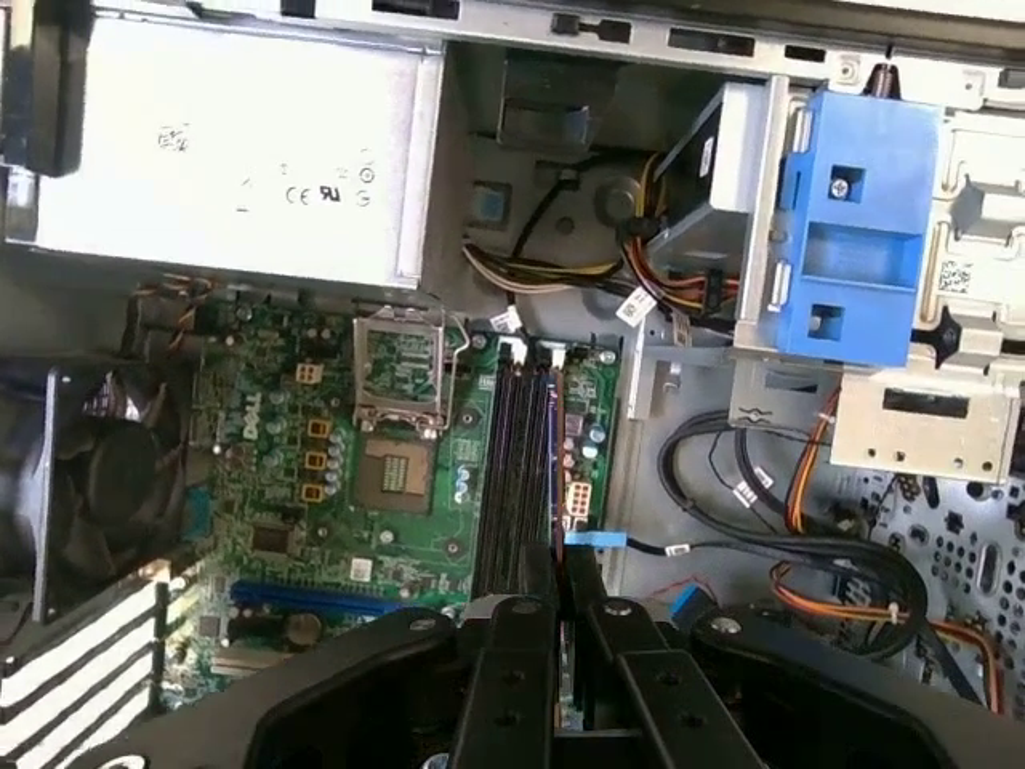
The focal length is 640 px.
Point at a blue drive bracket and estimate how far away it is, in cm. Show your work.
Position in the image: (856, 193)
Edges: (834, 359), (869, 97)
Apparent size = sqrt((869 - 834)**2 + (359 - 97)**2) = 264 px
Actual size ~ 8.2 cm
Depth = focal length * actual size / apparent size = 640 * 8.2 / 264 = 19.9 cm
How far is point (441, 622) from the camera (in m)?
0.110
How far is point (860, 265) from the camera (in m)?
0.203
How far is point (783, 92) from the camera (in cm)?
19.7
